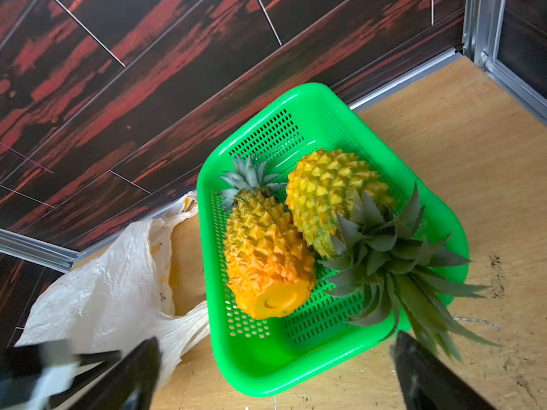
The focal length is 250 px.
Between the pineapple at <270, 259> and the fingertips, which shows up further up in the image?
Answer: the pineapple at <270, 259>
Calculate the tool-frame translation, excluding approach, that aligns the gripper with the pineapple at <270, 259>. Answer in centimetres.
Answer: left 0.2 centimeters and down 7.6 centimeters
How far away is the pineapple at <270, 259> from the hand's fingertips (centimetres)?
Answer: 17.2 centimeters
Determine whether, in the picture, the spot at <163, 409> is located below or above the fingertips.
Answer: below
